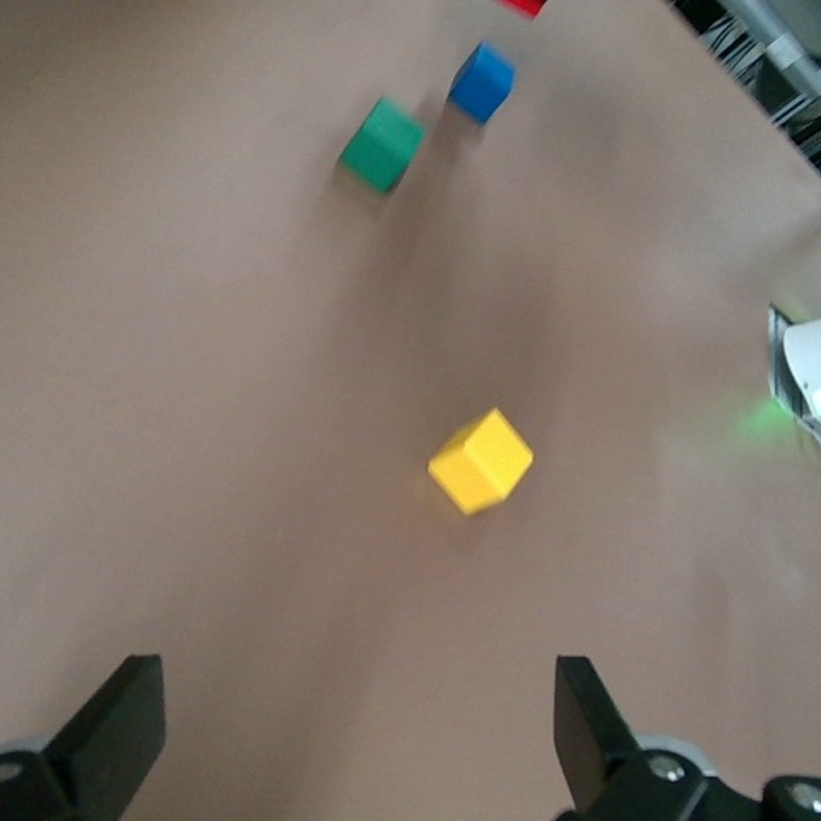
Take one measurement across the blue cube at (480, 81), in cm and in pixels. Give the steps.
Actual size ≈ 5.3 cm
Opposite edges: (463, 68), (504, 99)
Apparent size = √((504 − 463)² + (99 − 68)²) = 51 px
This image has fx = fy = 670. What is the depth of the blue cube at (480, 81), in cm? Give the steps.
Distance from the camera = focal length × actual size / apparent size = 670 × 5.3 / 51 = 69.6 cm
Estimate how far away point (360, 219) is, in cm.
57.7
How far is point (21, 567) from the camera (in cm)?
33.9
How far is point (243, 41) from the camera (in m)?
0.581
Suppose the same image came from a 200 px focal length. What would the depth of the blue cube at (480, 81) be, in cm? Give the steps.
Distance from the camera = focal length × actual size / apparent size = 200 × 5.3 / 51 = 20.8 cm
